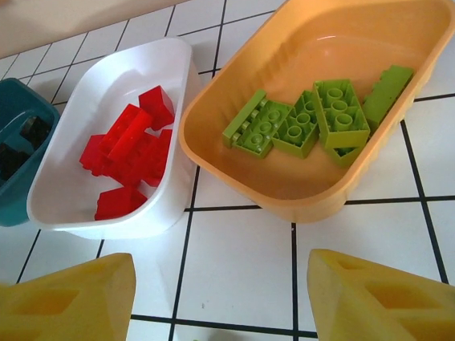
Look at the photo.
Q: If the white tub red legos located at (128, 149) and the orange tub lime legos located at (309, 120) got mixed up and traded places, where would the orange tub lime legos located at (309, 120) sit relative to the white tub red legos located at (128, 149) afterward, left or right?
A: left
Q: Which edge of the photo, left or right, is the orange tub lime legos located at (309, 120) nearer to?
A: right
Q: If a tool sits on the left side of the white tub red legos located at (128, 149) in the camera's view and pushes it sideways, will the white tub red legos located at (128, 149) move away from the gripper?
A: no
